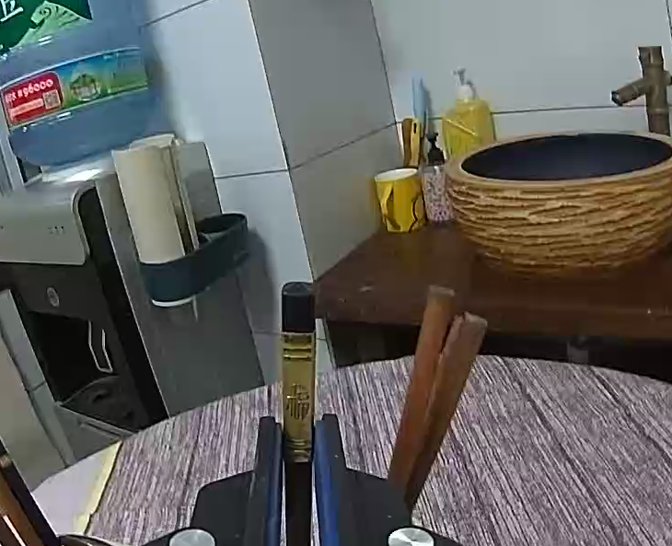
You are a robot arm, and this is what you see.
range delta point column 446, row 99 minus point column 434, row 473	646 mm
point column 376, row 339 distance from lens	849 mm
distance from camera to point column 13, row 319	931 mm
point column 388, row 38 depth beyond point column 491, row 239	352 mm
distance between point column 656, row 279 and point column 13, row 319	1058 mm
line length point column 388, row 38 to point column 491, row 239	566 mm
point column 656, row 279 distance from viewpoint	657 mm
